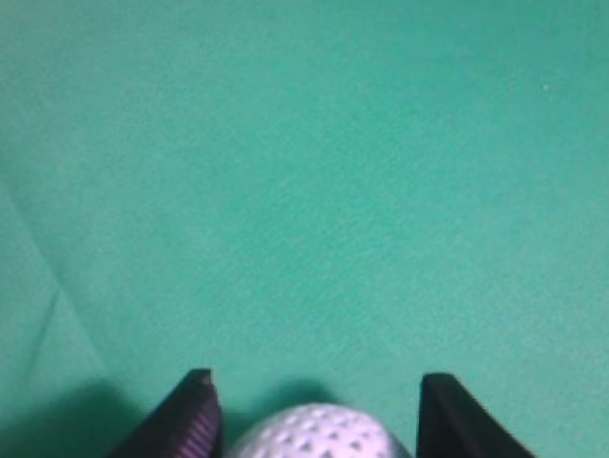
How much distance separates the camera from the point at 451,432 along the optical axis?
0.09m

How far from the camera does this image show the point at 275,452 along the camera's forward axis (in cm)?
10.6

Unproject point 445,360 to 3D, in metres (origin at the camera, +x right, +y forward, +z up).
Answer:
(0.037, 0.164, -0.034)

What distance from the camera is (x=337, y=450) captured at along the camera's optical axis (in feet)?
0.34

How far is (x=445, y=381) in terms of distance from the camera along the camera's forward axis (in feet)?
0.35

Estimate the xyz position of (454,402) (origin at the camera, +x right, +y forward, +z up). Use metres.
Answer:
(0.023, 0.097, -0.027)

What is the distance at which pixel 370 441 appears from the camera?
0.354 ft

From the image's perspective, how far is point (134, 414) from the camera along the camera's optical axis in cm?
16.5

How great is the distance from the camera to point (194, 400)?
9.9 cm

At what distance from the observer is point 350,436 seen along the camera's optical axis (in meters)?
0.11

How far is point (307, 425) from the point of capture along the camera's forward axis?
0.11 m
